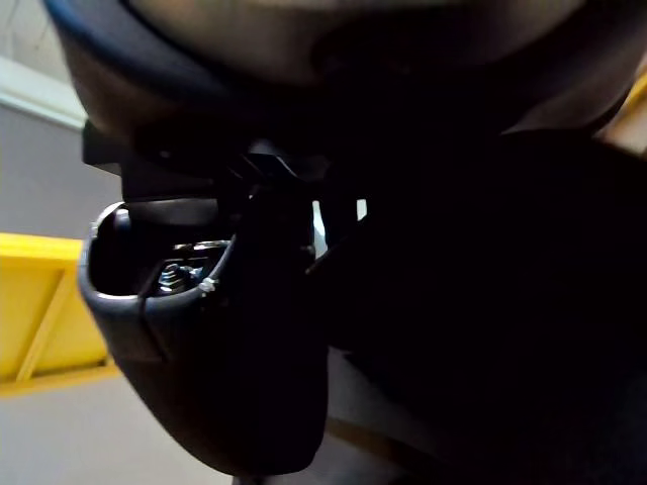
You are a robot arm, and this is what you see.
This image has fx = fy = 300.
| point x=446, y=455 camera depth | 6.1cm. |
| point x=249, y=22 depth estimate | 4.7cm. |
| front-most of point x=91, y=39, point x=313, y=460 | Point x=91, y=39. |
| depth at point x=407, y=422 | 6.8cm. |
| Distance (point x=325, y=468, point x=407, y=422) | 2.1cm. |
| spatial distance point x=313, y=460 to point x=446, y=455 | 3.0cm. |
